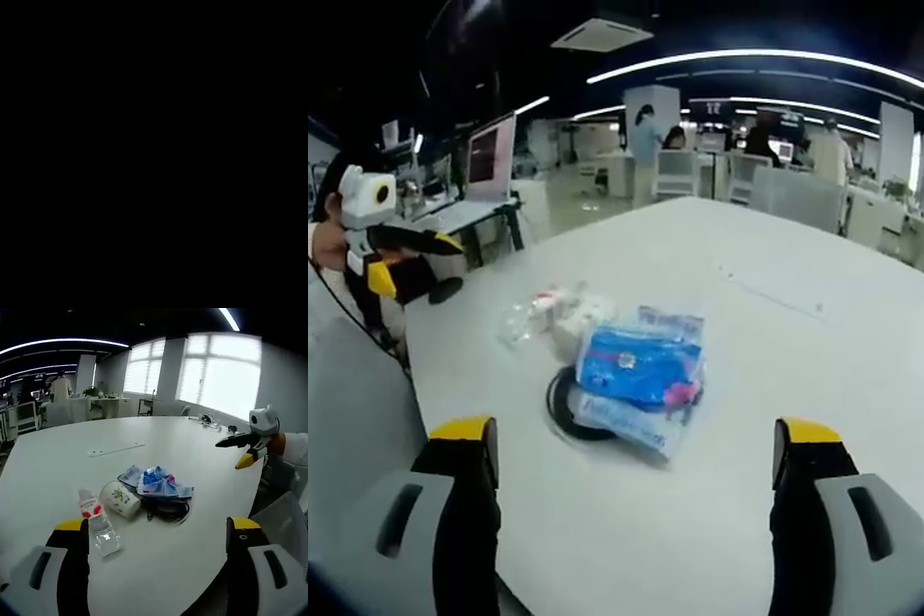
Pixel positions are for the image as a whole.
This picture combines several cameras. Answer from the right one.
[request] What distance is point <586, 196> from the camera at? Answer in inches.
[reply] About 179.4 inches.
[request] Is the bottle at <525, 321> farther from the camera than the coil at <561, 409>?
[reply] Yes.
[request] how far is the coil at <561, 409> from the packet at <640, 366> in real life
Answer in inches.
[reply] About 4.1 inches.
